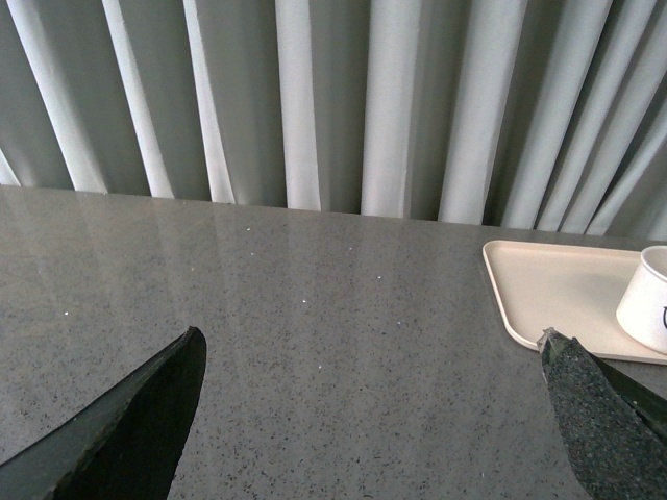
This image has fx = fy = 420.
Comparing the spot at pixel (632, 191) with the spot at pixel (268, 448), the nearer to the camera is the spot at pixel (268, 448).
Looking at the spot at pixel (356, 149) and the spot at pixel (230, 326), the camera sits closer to the spot at pixel (230, 326).
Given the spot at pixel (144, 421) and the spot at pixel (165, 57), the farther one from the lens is the spot at pixel (165, 57).
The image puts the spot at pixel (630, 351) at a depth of 43.1 cm.
